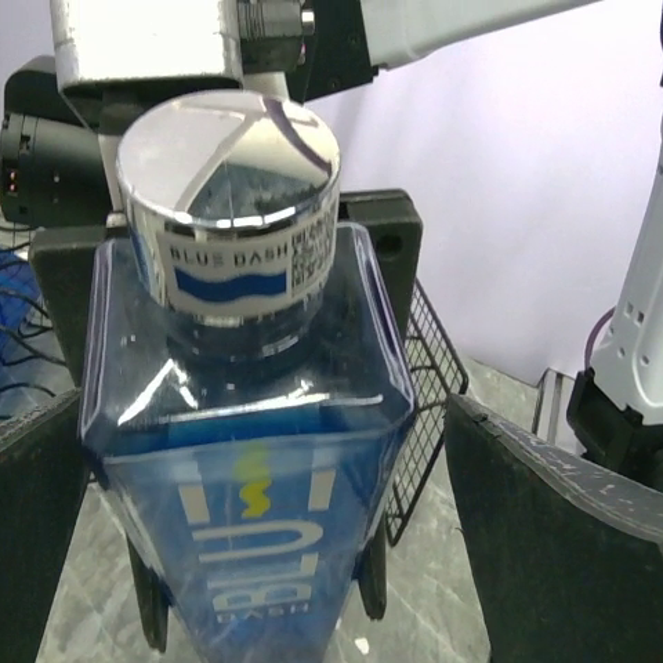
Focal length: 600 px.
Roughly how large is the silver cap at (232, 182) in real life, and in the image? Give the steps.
True span ≈ 3.8 cm
Edges: (212, 91), (263, 316)
Span in pixels = sqrt((263 - 212)^2 + (316 - 91)^2) = 231 px
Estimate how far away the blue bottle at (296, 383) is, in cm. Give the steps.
True span ≈ 5.7 cm
Edges: (86, 363), (411, 394)
Span in pixels = sqrt((411 - 86)^2 + (394 - 363)^2) = 326 px
Distance from the camera = focal length * true span / span in pixels = 600 * 5.7 / 326 = 10.5 cm
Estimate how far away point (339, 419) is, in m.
0.101
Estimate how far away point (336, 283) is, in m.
0.115
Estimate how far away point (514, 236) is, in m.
0.696
